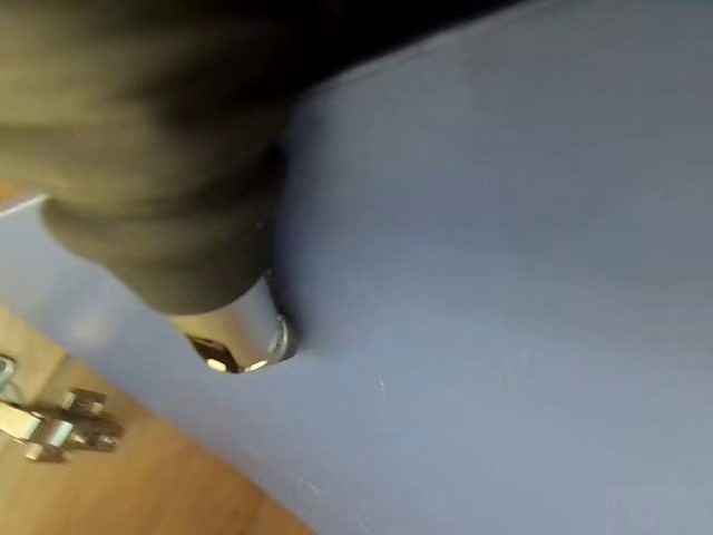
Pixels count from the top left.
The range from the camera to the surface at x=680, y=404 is 63 millimeters.
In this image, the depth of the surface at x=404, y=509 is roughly 154 millimeters.
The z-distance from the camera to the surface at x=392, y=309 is 76 millimeters.
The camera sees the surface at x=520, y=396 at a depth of 78 millimeters.
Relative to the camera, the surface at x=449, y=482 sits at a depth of 120 millimeters.
